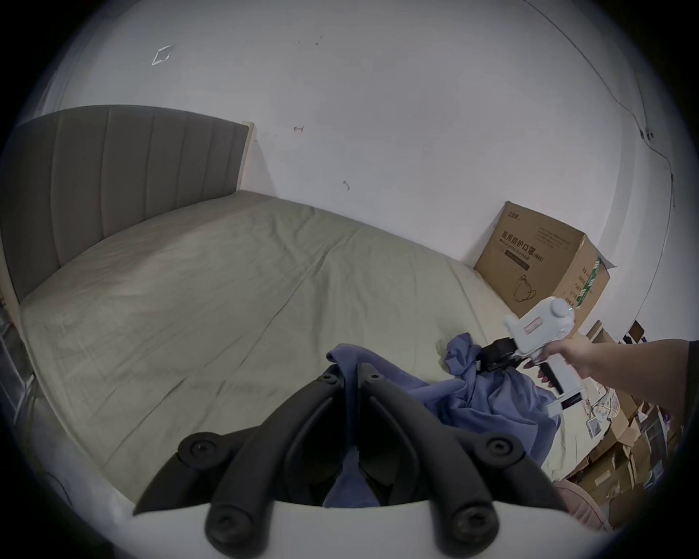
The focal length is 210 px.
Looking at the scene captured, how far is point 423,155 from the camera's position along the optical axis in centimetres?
90.7

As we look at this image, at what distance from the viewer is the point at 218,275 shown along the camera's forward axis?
0.348 metres

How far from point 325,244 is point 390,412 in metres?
0.602

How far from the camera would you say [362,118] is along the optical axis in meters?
0.825

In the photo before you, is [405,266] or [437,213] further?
[437,213]

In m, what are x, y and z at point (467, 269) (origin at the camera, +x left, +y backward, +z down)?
(-0.679, -1.070, -0.063)

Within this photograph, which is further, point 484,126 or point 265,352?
point 484,126

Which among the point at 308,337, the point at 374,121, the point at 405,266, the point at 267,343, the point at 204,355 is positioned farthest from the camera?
the point at 374,121

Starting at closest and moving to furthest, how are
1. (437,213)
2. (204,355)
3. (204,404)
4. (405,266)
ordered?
(204,404) → (204,355) → (405,266) → (437,213)

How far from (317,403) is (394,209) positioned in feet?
3.631

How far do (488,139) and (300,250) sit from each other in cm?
118.9

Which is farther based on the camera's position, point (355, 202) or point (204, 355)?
point (355, 202)

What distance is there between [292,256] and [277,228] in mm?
188

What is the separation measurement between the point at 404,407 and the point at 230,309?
0.308m

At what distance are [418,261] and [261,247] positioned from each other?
2.006ft

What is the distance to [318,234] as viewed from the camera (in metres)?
0.698

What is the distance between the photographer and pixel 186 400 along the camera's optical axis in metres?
0.154

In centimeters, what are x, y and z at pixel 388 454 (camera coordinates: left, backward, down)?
(-1.5, -6.0, 6.7)

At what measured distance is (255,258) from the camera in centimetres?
44.0

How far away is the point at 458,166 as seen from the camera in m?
0.917

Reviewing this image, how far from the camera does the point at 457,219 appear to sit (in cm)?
106.4

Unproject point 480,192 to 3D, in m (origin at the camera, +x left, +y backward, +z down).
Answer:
(-0.758, -0.975, -0.508)

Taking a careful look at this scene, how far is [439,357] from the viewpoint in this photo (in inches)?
13.98
